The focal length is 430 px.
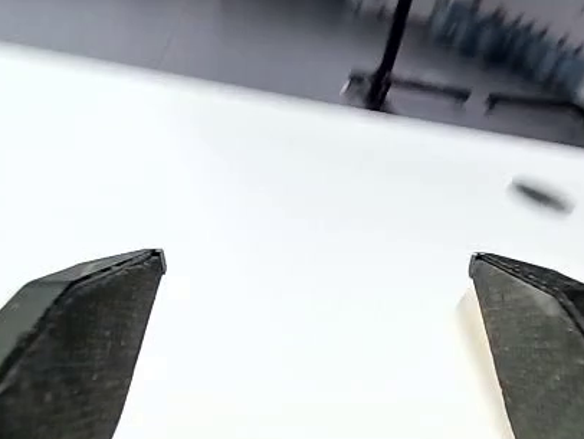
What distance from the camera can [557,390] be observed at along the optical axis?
0.205ft

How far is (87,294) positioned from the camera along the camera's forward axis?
0.073 metres

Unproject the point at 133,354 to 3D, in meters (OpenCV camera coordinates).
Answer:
(-0.031, 0.027, 0.088)

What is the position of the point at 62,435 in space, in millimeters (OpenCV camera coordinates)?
(-32, 31, 65)

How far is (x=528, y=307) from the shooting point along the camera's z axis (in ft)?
0.234

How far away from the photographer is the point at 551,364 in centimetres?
6.4

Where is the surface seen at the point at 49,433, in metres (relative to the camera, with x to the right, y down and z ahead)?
(-0.033, 0.029, 0.062)

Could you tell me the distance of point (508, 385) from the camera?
0.078 meters

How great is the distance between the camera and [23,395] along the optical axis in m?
0.058

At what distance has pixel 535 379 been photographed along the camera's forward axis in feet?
0.224

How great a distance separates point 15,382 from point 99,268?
27mm

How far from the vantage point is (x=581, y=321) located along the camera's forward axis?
6.0cm

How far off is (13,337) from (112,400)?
2.4 cm

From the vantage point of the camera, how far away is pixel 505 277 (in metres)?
0.080
